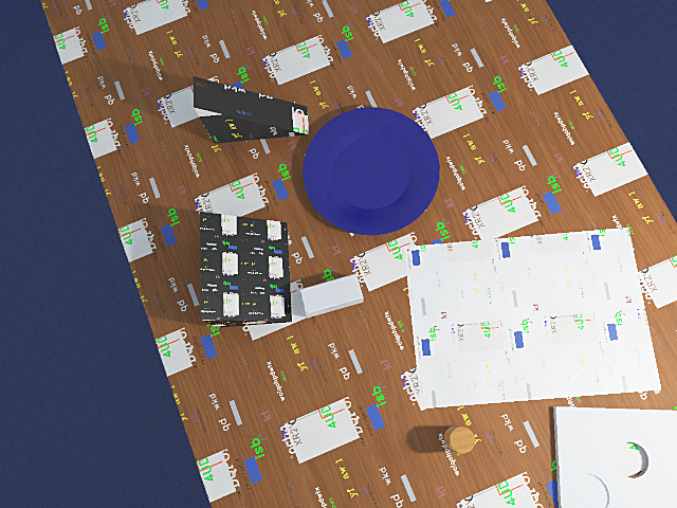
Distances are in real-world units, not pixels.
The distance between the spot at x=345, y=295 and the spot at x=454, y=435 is 21.1 centimetres.
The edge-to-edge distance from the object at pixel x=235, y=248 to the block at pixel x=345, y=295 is 1.5 centimetres.
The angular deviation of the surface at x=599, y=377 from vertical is 90°.
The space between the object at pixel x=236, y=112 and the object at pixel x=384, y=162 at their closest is 2.0 centimetres.
